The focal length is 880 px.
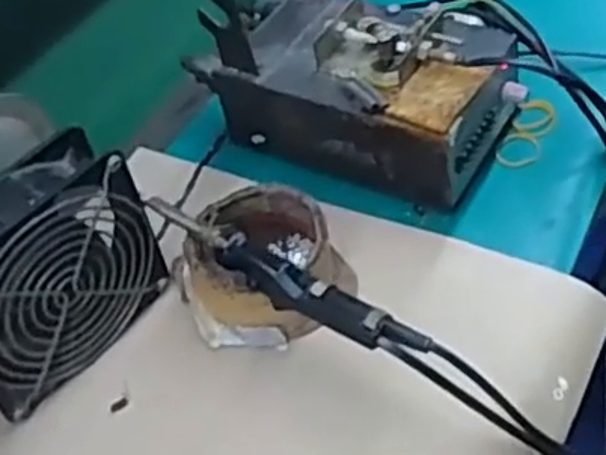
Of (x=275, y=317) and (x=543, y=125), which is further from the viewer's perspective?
(x=543, y=125)

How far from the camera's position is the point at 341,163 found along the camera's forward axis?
59.1 cm

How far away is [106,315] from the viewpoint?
52.8cm

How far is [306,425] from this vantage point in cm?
48.9

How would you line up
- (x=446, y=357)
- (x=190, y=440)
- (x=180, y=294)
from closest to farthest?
(x=446, y=357) < (x=190, y=440) < (x=180, y=294)

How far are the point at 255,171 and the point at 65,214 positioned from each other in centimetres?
17.3

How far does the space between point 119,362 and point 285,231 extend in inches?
4.90

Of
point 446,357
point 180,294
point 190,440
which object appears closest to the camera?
point 446,357

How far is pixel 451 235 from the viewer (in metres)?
0.56

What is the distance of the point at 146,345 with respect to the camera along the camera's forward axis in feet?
1.77

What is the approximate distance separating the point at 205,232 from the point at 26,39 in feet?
1.05

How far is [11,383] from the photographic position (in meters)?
0.50

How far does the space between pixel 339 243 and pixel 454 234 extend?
0.07 meters

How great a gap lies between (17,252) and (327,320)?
0.525 feet

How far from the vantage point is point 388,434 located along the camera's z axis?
18.60 inches

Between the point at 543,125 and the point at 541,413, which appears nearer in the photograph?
the point at 541,413

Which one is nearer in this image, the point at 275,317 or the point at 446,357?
the point at 446,357

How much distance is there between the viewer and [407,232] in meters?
0.56

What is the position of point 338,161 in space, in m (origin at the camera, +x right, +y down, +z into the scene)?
(0.024, -0.044, 0.592)

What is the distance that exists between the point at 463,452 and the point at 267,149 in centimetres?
25.9

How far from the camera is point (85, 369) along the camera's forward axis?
0.53 m

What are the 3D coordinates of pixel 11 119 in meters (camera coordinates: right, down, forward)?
(-0.162, -0.061, 0.504)

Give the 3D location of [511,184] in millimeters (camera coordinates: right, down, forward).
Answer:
(139, -28, 577)
